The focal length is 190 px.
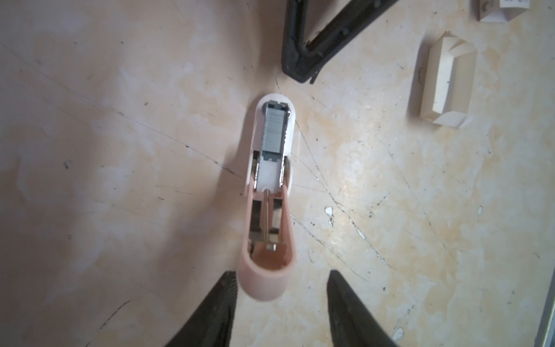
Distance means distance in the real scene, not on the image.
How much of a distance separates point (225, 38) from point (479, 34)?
0.212 m

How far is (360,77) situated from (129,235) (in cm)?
19.3

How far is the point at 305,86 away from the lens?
0.468 feet

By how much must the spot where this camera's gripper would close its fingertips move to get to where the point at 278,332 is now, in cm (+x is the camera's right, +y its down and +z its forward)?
(-0.2, 6.2, 5.3)

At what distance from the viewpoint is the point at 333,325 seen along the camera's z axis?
8.5 cm

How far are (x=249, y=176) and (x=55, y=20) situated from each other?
0.143 m

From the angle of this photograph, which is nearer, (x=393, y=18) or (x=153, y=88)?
(x=153, y=88)

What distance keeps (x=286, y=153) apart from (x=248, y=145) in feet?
0.090

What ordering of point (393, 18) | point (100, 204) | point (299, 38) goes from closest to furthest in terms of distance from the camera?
point (299, 38) < point (100, 204) < point (393, 18)

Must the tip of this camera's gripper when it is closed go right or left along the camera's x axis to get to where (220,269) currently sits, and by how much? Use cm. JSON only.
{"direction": "left", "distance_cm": 4.3}

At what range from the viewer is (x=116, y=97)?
0.402ft

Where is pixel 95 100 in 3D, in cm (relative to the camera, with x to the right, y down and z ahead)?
(-11.5, -4.1, 12.1)

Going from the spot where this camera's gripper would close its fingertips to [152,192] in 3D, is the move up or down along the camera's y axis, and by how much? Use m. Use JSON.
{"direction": "up", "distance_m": 0.038}

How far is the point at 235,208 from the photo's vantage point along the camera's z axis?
0.452ft

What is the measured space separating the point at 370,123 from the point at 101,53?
18.6 centimetres

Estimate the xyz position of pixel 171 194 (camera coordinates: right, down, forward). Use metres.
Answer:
(-0.074, 0.014, 0.130)

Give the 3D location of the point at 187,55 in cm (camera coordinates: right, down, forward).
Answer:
(-6.2, -7.1, 12.8)

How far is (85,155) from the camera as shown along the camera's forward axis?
121mm

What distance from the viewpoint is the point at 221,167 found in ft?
0.443

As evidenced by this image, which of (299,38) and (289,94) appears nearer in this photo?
(299,38)

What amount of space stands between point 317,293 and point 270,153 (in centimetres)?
10.7

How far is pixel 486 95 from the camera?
17.1 centimetres

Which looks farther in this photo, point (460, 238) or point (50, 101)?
point (460, 238)

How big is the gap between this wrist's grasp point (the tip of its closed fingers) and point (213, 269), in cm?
6.5

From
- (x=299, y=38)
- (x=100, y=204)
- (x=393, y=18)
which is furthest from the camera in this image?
(x=393, y=18)

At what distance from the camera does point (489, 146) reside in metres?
0.174

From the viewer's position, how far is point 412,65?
6.20 inches
